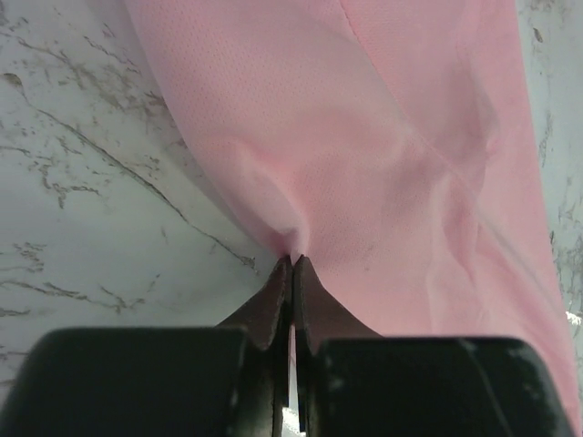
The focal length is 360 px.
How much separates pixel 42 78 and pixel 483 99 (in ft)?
0.691

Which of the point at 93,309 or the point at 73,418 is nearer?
the point at 73,418

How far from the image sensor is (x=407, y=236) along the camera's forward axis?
0.599 ft

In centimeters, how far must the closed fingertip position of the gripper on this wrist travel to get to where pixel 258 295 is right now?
4.9

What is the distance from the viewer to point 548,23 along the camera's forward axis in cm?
24.2

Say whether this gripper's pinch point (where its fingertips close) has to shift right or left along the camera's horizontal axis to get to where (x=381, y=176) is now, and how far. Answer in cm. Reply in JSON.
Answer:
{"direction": "right", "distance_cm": 4.2}

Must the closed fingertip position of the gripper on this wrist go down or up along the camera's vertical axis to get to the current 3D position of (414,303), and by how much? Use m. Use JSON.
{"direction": "down", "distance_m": 0.027}

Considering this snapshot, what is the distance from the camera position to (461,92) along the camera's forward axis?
0.645 ft

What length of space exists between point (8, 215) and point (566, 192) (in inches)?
13.93

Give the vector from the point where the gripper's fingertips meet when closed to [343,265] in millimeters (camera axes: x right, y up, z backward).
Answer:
(24, -2, -17)

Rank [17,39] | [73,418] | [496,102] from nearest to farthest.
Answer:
[73,418], [17,39], [496,102]

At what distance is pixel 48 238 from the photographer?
4.24 inches

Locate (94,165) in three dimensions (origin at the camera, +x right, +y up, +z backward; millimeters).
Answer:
(-64, 17, -112)

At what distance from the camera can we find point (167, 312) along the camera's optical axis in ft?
0.424

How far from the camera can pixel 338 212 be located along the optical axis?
0.161m

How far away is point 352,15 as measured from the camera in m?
0.155

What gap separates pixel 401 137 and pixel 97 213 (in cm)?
13.6

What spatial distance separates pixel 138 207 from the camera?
12.0 centimetres

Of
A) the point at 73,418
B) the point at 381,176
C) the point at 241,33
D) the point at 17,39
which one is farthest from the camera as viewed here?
the point at 381,176

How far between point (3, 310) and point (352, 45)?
161mm

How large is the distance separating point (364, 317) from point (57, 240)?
134mm

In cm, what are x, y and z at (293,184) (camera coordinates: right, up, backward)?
(-0.1, 1.5, -14.9)

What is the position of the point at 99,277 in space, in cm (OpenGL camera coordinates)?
(-6.5, -1.9, -11.6)

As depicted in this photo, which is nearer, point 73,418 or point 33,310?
point 73,418

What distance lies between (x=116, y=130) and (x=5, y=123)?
0.028 meters

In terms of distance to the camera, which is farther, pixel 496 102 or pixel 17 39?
pixel 496 102

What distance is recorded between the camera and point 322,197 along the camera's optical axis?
0.515ft
